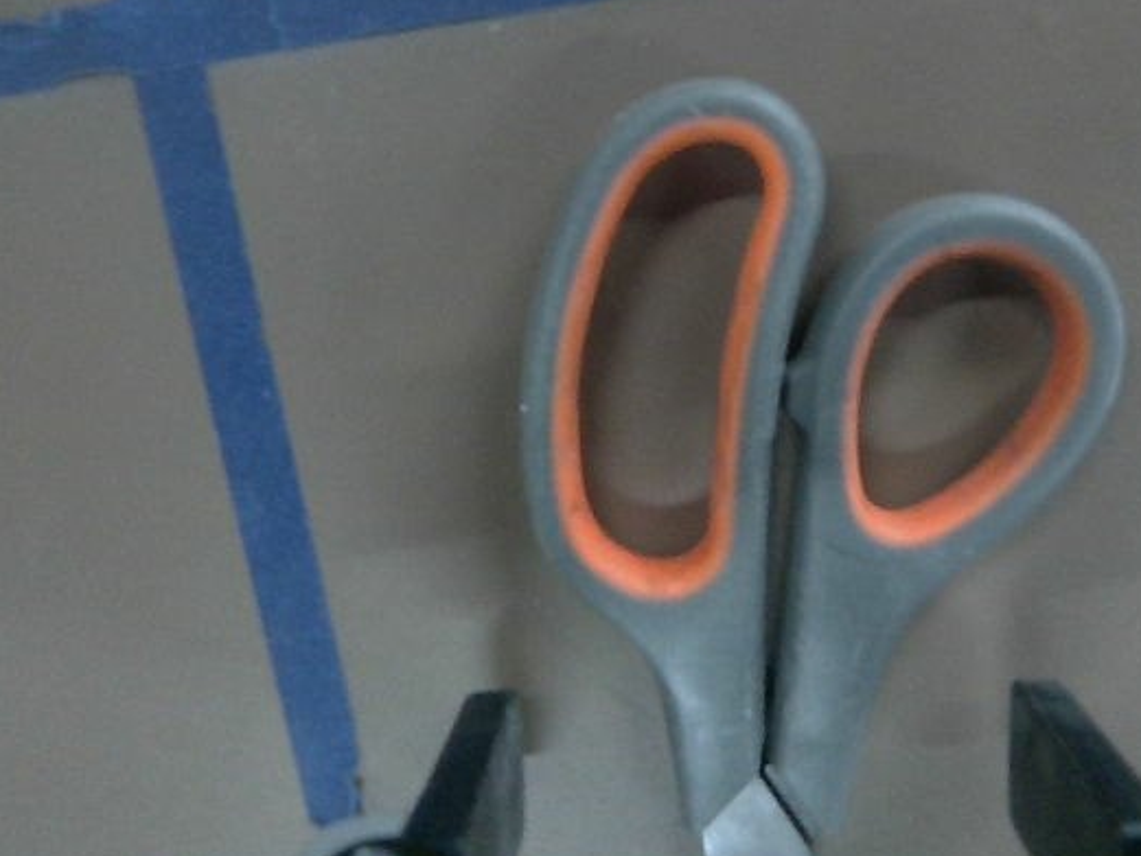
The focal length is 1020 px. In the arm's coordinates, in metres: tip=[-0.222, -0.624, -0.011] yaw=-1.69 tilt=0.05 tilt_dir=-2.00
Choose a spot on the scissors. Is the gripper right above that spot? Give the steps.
Scissors: pixel (765, 771)
Going straight down, the gripper lands at: (761, 730)
Offset right in the picture ≈ -0.001 m
Offset up in the picture ≈ 0.000 m
Picture right, in the arm's axes = (cos(yaw), sin(yaw)) = (cos(-1.69), sin(-1.69)) = (-0.119, -0.993)
Picture up, in the arm's axes = (-sin(yaw), cos(yaw)) = (0.993, -0.119)
Move = offset right × picture right + offset up × picture up = -0.001 × (-0.119, -0.993) + 0.000 × (0.993, -0.119) = (0.000, 0.001) m
Target = tip + move = (-0.222, -0.624) + (0.000, 0.001) = (-0.222, -0.623) m
Length of the move = √(0.000² + 0.001²) = 0.001 m
Lined up (within 0.02 m)? 0.001 < 0.02, so yes
